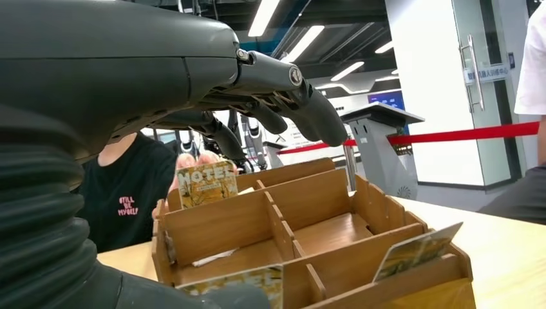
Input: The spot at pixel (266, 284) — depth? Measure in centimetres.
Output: 15.3 centimetres
